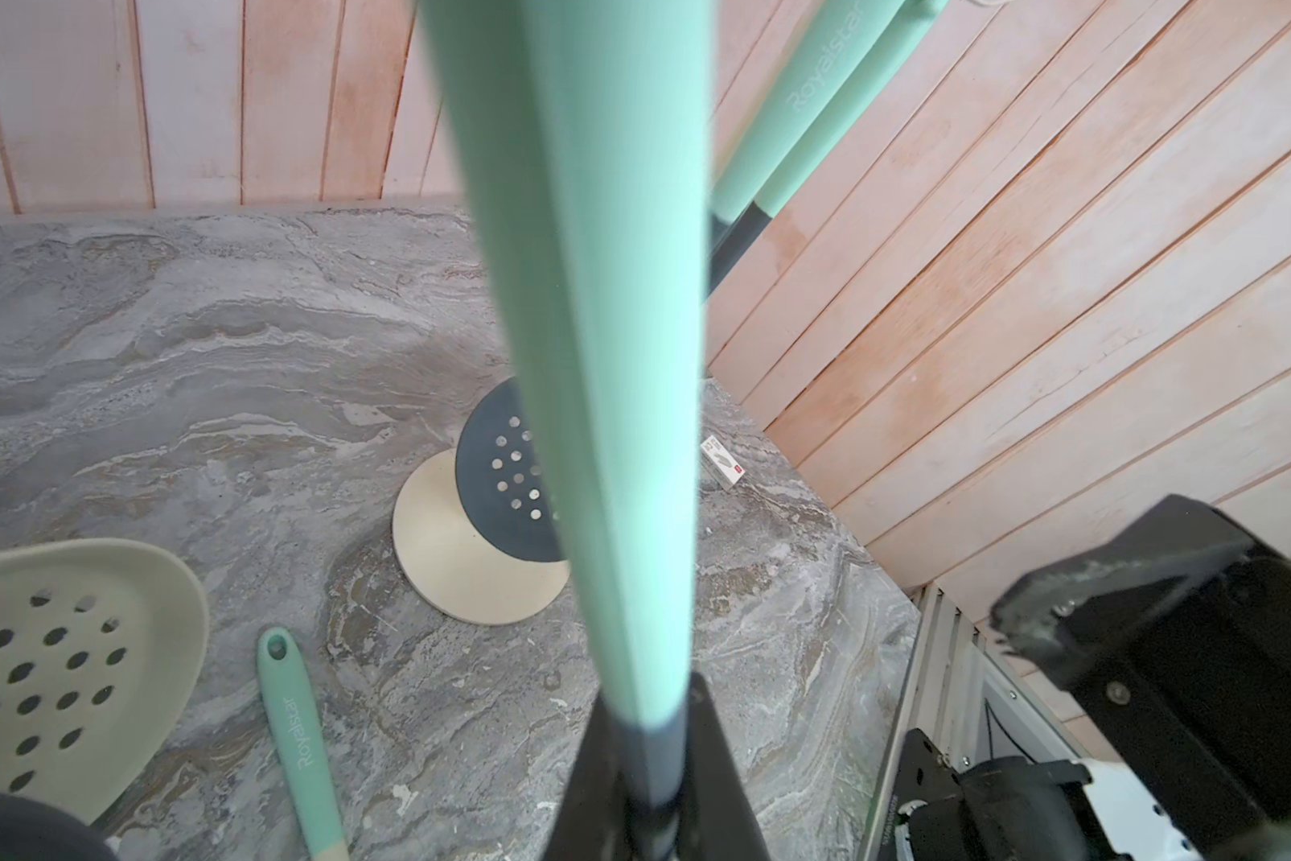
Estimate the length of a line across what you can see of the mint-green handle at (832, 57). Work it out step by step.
True size ≈ 1.9 cm
Edges: (802, 38), (852, 70)
Apparent size = √((852 − 802)² + (70 − 38)²) = 59 px
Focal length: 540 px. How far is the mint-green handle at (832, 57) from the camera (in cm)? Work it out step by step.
Depth = focal length × true size ÷ apparent size = 540 × 1.9 ÷ 59 = 17.4 cm
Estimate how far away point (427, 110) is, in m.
0.56
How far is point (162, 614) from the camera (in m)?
0.19
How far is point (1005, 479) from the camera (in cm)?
62.2
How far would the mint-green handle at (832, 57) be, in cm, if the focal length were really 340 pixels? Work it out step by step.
Depth = focal length × true size ÷ apparent size = 340 × 1.9 ÷ 59 = 10.9 cm
